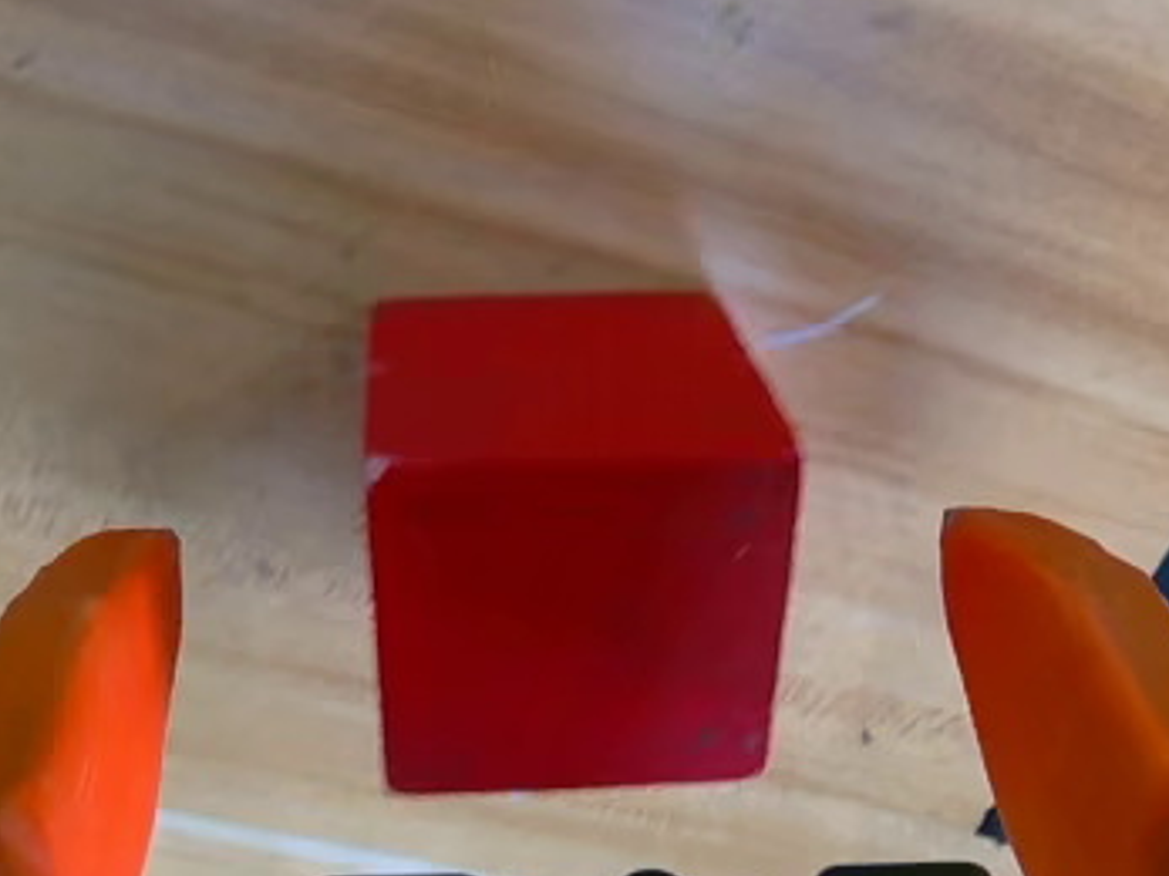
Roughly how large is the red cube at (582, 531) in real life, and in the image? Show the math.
True size ≈ 5.3 cm
Edge pixels: (578, 299), (588, 784)
Apparent size = sqrt((588 - 578)^2 + (784 - 299)^2) = 485 px
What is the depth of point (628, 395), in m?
0.13
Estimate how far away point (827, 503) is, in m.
0.17
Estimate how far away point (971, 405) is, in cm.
16.3
